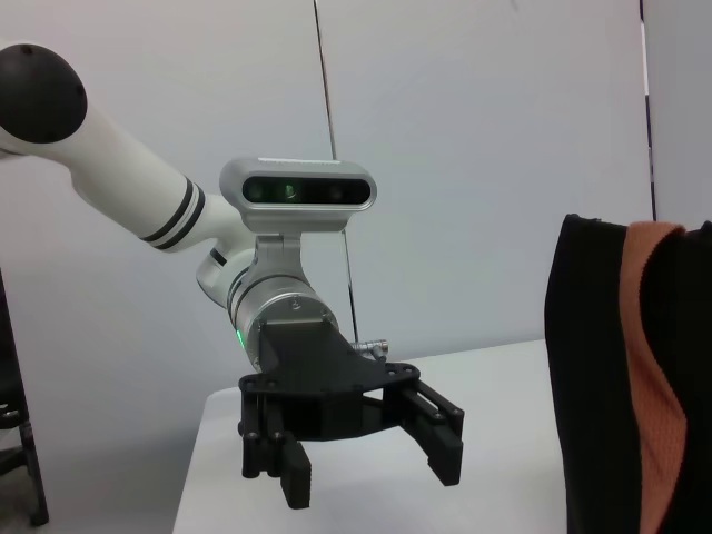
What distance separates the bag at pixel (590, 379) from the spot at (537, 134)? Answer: 661 millimeters.
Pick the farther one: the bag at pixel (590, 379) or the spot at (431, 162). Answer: The spot at (431, 162).
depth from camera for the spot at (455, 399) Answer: 690 millimeters.
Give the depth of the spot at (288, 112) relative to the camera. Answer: 821 millimeters.
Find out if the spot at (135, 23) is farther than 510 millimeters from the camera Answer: Yep.
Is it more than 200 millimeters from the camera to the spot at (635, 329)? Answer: Yep.
